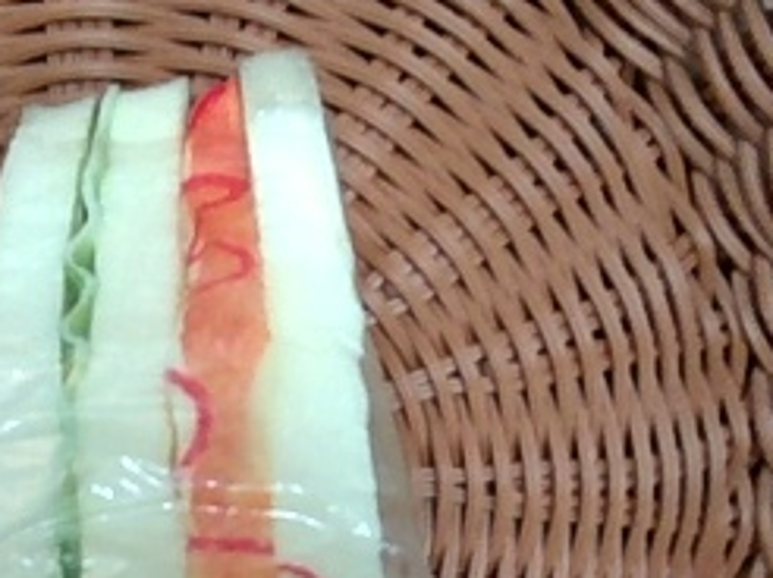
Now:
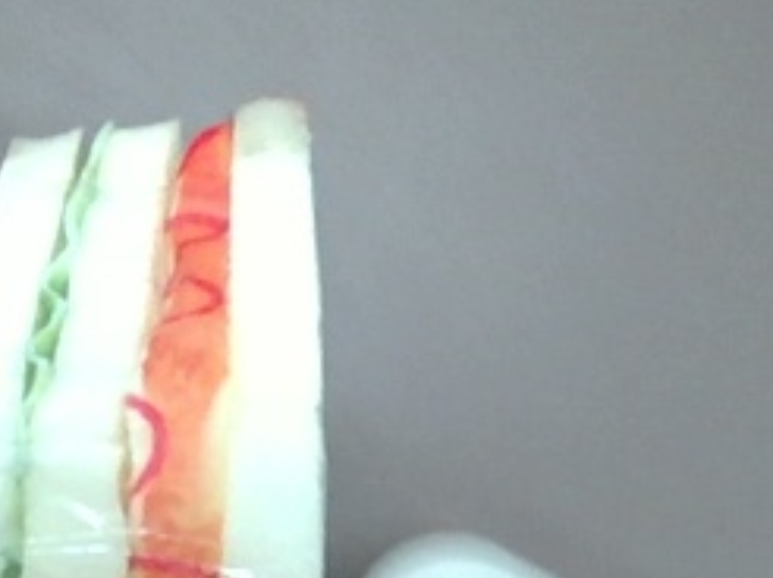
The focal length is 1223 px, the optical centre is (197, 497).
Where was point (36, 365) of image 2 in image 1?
moved
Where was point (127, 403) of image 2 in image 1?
moved
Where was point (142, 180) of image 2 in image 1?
moved
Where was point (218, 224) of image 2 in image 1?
moved
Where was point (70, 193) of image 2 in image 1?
moved
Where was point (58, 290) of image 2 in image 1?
moved
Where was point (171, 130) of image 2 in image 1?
moved
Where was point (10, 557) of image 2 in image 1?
moved
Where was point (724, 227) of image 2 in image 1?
out of view
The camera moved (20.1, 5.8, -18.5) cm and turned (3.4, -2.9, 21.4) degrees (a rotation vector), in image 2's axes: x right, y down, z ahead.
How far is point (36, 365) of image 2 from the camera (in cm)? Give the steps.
In image 1: it moved, so can't triangulate
Estimated depth ~ 15.2 cm
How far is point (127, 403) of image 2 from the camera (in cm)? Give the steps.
In image 1: it moved, so can't triangulate
Estimated depth ~ 14.7 cm
